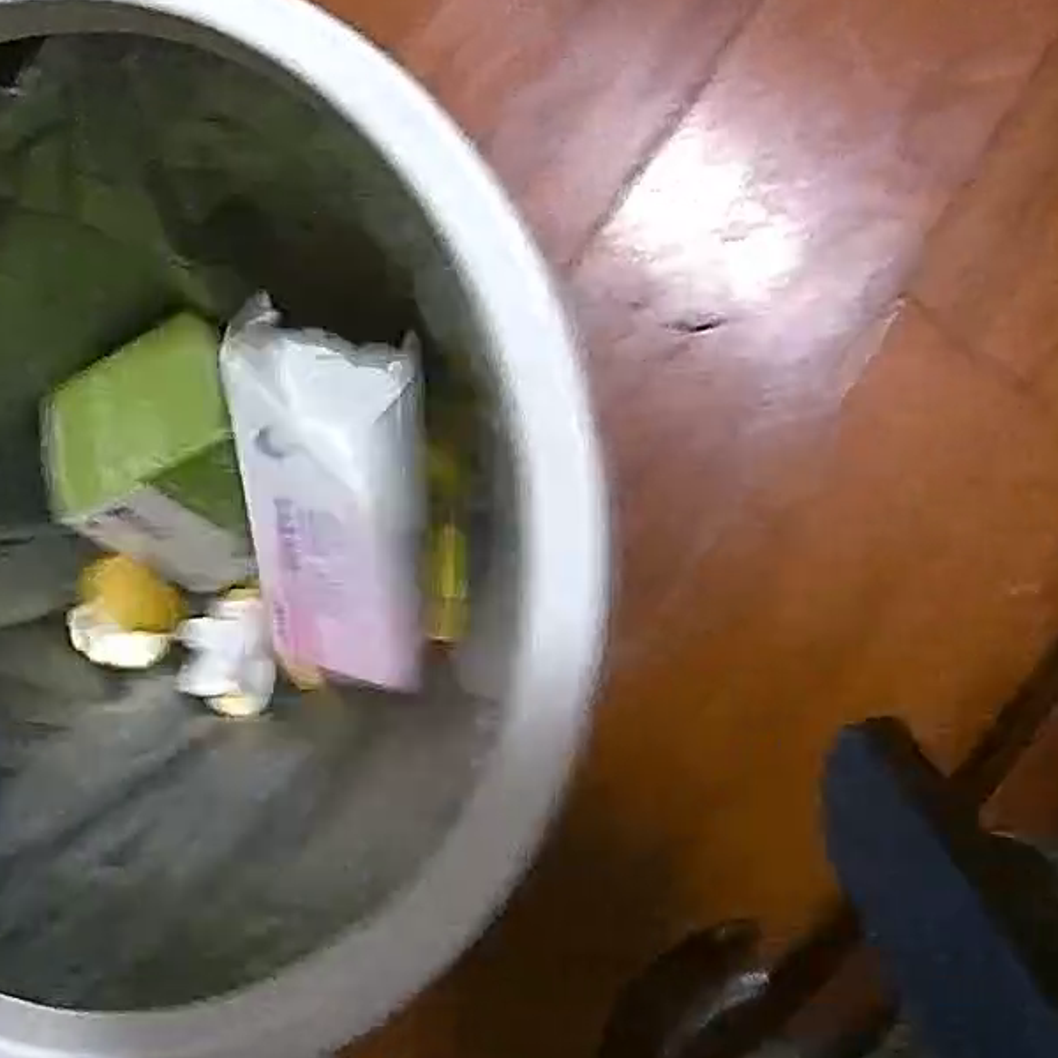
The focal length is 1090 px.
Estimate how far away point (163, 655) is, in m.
0.420
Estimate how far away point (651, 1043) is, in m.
0.411
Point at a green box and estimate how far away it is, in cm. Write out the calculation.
Pixel: (134, 431)
Edges: (121, 350), (158, 571)
Size in the image = sqrt((158 - 121)**2 + (571 - 350)**2) = 224 px
True size ~ 8.2 cm
Depth = focal length * true size / size in the image = 1090 * 8.2 / 224 = 39.9 cm
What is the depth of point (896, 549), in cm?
42.5
